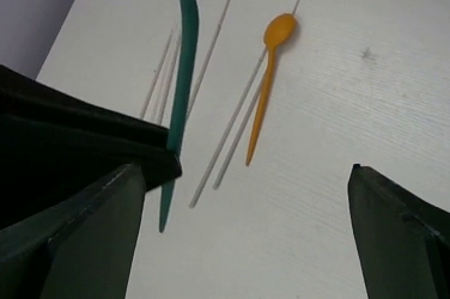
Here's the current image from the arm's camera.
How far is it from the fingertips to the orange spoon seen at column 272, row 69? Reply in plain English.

The orange spoon seen at column 272, row 69 is located 38.3 centimeters from the end effector's fingertips.

